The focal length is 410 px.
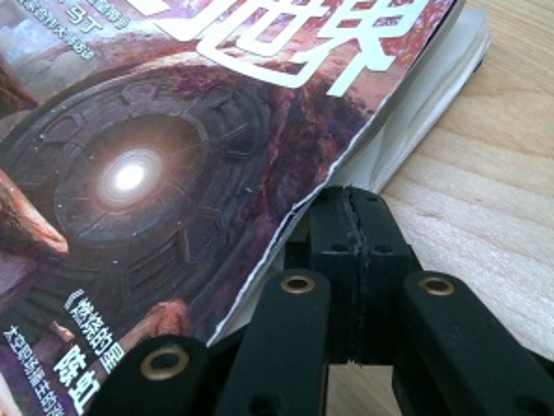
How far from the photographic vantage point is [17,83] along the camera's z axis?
0.470ft

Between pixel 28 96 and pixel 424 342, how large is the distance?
0.141 m

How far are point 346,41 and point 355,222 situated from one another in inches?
2.16

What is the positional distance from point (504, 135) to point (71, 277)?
0.124 m

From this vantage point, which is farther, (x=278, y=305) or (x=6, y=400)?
(x=6, y=400)

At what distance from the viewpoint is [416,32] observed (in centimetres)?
9.7

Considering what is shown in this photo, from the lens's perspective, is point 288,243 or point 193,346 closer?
point 193,346

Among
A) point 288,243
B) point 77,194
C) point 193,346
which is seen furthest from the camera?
point 77,194

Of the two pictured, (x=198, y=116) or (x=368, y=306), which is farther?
(x=198, y=116)

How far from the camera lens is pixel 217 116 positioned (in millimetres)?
112

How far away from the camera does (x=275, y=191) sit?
9.4cm

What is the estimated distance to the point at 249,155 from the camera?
0.101 metres

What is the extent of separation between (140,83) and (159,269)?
6.5 centimetres

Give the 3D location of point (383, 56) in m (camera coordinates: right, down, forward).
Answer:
(0.026, -0.038, 0.099)

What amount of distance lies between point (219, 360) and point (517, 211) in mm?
88

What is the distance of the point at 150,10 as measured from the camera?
0.155 m

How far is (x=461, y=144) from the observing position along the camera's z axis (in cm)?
11.7

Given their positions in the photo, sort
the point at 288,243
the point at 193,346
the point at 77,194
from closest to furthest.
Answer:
the point at 193,346 → the point at 288,243 → the point at 77,194

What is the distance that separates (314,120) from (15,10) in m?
0.137

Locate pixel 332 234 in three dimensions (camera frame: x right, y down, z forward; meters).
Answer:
(0.011, 0.005, 0.079)

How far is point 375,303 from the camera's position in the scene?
0.073 meters

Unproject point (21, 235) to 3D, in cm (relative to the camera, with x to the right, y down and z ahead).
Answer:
(-6.6, 0.7, 11.0)

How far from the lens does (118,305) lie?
9.5cm
